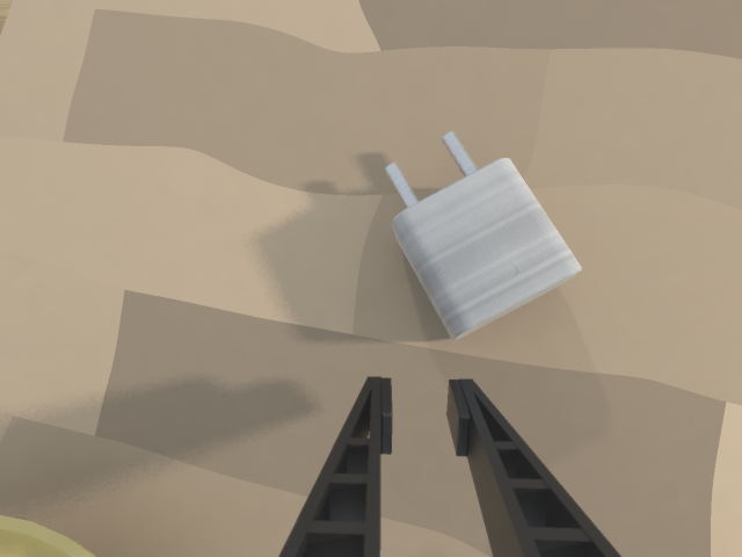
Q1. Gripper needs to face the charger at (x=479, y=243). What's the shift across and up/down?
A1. 15 mm right, then 34 mm up

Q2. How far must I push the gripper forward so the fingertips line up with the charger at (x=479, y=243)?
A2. 15 mm

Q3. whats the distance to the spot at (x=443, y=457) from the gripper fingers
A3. 30 mm

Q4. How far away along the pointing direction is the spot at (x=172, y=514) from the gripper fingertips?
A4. 11 mm

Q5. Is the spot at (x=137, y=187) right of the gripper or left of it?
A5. Left

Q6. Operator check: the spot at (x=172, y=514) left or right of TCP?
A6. Left

